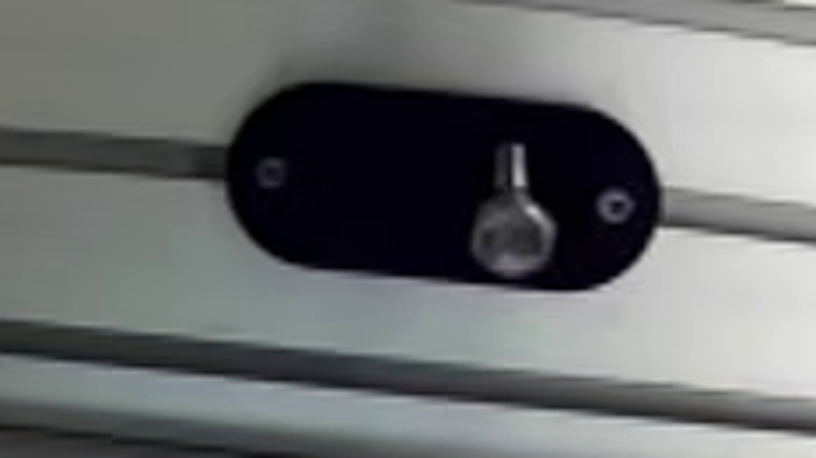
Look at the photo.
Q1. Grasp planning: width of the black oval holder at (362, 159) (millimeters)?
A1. Around 43 mm, I'd say.

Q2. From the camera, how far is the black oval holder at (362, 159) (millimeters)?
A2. The depth is 314 mm.

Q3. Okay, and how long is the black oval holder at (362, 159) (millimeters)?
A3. About 103 mm, I think.

